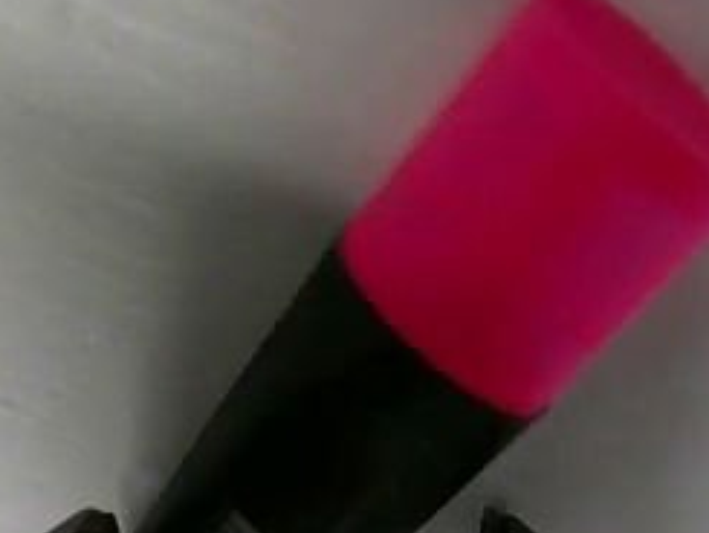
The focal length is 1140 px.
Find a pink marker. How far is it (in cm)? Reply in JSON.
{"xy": [580, 163], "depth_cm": 9.7}
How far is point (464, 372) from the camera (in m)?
0.112
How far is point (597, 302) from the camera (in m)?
0.106
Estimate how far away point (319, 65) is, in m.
0.110
